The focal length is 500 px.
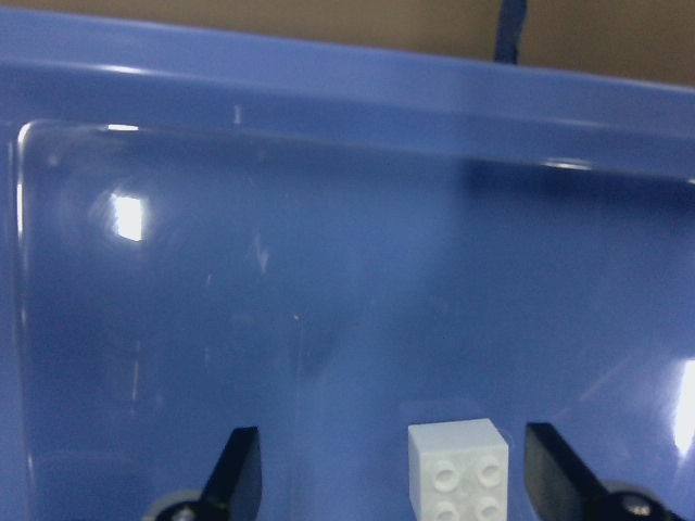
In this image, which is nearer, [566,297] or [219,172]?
[219,172]

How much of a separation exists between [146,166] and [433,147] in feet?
0.309

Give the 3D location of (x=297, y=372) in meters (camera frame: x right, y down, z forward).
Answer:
(-0.019, 0.040, 0.182)

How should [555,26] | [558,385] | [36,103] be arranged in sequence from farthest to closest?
[558,385], [555,26], [36,103]

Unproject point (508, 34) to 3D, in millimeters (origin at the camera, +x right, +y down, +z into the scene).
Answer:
(53, -76, 168)

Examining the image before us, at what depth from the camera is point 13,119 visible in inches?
5.90

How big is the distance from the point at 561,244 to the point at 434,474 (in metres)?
0.093

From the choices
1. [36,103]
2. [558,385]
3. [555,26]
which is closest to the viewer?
[36,103]

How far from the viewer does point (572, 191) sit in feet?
0.590

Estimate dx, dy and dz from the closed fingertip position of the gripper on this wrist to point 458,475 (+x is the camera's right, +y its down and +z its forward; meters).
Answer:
(0.025, 0.017, 0.015)

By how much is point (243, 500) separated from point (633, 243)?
159 mm

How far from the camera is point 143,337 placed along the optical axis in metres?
0.173

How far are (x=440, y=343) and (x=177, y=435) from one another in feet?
0.331

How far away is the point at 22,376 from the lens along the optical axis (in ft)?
0.557

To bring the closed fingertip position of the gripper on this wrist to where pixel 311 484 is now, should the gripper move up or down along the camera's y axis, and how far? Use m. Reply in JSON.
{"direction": "down", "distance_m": 0.027}

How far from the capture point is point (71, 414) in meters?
0.175

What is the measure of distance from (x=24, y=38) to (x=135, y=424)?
0.126m

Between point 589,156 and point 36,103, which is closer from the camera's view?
point 36,103

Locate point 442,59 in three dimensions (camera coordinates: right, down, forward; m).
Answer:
(0.025, -0.055, 0.137)

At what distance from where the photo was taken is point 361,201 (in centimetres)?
17.2

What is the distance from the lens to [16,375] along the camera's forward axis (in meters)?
0.168

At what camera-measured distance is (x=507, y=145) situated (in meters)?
0.165

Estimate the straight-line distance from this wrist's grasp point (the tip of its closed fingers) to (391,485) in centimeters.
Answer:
4.6

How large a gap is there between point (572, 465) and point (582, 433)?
8.8cm

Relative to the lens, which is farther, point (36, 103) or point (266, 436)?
point (266, 436)

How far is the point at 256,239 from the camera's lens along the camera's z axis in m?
0.171

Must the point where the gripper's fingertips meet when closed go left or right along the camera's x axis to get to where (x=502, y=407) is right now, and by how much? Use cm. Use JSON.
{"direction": "right", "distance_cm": 4.6}
